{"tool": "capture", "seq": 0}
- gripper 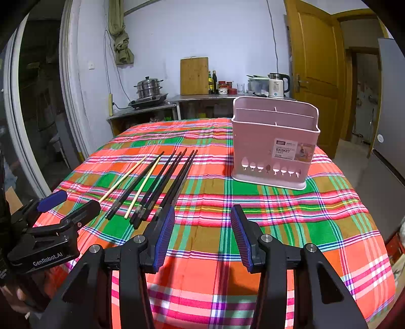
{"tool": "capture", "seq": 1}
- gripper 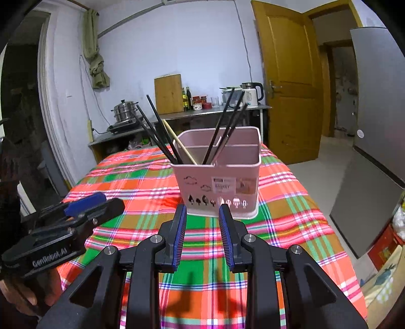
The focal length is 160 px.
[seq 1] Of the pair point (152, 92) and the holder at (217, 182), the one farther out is point (152, 92).
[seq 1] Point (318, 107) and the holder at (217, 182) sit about one hundred ninety-two centimetres from each other.
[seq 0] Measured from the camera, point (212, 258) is sixteen centimetres away.
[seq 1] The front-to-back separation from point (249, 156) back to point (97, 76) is one hundred one centimetres.
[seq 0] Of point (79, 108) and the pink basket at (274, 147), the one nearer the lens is the pink basket at (274, 147).
